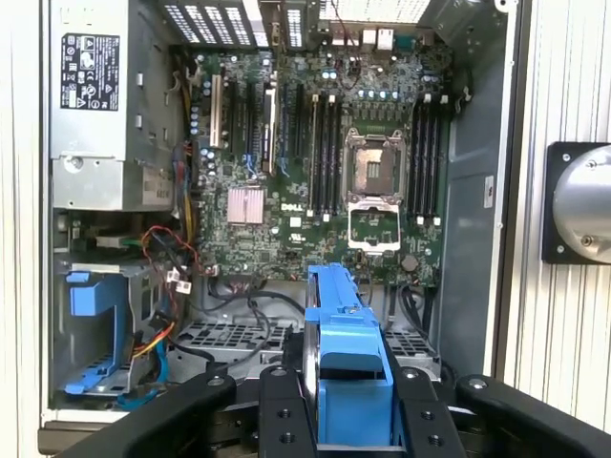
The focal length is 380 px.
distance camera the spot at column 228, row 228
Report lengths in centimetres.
48.0 centimeters
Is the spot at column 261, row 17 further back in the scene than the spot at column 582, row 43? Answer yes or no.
no
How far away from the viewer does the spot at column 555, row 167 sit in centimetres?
49.3 centimeters
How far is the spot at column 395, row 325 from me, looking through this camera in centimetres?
50.5 centimeters
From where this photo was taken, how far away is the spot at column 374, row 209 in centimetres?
47.7 centimeters
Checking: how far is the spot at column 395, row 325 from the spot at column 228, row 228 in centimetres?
25.5 centimeters
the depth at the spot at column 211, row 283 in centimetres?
48.9 centimeters
